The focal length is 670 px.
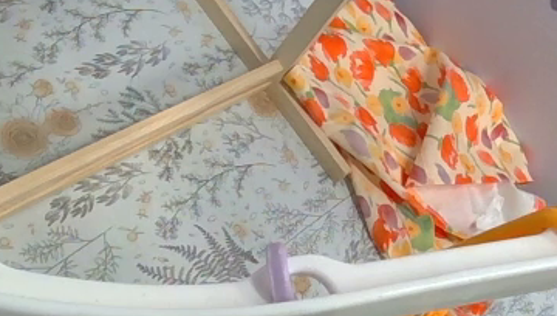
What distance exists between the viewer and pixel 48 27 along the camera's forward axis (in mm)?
664

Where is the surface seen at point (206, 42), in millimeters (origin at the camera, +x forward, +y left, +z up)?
(751, 78, 123)

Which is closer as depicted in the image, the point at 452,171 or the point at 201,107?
the point at 201,107

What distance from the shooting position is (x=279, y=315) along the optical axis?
0.348ft

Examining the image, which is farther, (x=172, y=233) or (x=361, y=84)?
(x=361, y=84)

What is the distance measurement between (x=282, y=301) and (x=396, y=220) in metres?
0.63

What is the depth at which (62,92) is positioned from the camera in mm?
636

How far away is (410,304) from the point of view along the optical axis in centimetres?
11.7

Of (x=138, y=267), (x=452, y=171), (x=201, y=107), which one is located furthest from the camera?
(x=452, y=171)

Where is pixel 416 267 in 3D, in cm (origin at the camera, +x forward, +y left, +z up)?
(11.7, -2.5, -2.0)

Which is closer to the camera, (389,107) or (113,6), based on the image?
(113,6)

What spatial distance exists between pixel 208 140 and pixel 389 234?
0.22 m

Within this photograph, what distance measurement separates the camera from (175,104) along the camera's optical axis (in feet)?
2.27

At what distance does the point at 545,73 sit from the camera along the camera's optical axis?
843 mm

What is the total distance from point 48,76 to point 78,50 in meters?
0.04

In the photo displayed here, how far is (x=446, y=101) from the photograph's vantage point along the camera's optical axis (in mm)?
808

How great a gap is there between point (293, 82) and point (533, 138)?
0.36 metres

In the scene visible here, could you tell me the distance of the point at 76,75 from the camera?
65.3 cm

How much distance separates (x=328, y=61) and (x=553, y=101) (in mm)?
297

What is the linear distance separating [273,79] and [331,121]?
7.7 centimetres

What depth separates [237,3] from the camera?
0.81 metres

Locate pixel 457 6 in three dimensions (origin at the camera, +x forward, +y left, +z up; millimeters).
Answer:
(900, -235, 195)

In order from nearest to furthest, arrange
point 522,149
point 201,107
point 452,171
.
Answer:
point 201,107 → point 452,171 → point 522,149
